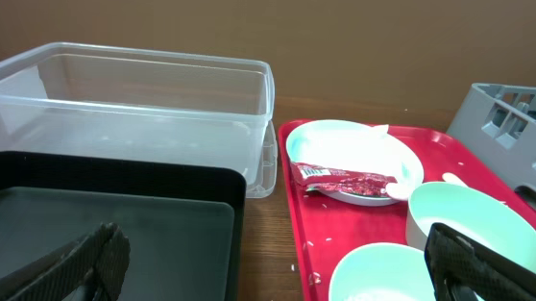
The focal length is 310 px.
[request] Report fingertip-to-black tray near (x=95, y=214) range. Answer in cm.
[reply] 28.3 cm
